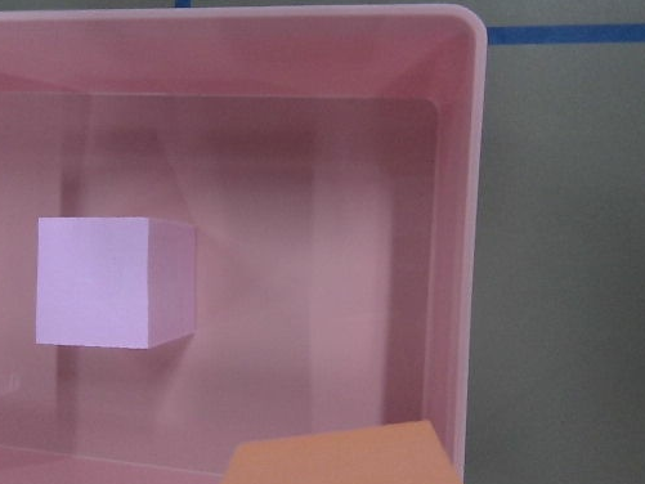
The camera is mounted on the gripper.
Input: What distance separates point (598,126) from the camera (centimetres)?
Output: 32.0 cm.
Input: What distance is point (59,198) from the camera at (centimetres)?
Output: 35.7 cm.
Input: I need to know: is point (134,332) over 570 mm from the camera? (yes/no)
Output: No.
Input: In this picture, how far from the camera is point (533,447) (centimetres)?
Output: 32.4 cm.
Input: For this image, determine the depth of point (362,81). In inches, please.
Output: 12.3 in.
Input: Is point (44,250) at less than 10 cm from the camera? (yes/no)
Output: No.
